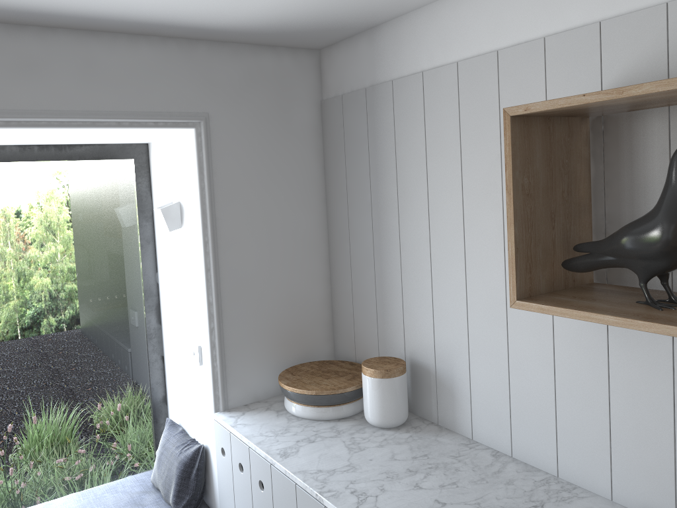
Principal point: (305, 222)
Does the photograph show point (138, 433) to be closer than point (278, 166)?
No

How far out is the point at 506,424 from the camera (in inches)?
68.6

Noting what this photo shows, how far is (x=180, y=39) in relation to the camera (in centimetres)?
212

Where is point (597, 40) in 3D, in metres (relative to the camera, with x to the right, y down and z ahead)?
(0.71, -0.44, 1.41)

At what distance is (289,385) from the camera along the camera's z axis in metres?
2.13

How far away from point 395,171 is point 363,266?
0.42m

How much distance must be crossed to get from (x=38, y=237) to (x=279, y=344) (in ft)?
3.61

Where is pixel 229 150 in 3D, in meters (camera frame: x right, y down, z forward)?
(-0.29, -0.28, 2.23)

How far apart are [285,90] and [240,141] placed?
0.29m

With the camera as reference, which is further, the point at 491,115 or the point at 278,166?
the point at 278,166

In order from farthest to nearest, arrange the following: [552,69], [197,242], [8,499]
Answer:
1. [8,499]
2. [197,242]
3. [552,69]

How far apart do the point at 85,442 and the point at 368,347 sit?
1321 millimetres

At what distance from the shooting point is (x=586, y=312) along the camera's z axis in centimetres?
117

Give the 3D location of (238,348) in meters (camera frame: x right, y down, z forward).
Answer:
(-0.25, 0.49, 2.27)

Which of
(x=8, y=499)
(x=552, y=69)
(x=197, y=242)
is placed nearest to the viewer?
(x=552, y=69)

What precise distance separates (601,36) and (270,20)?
1029 mm

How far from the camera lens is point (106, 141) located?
8.10 feet

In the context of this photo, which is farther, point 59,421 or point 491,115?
point 59,421

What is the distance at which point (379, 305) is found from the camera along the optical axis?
2217mm

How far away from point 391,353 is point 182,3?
1404mm

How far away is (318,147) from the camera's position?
2446 mm

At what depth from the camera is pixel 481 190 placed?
1.75 metres

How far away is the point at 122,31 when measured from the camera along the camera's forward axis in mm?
1986
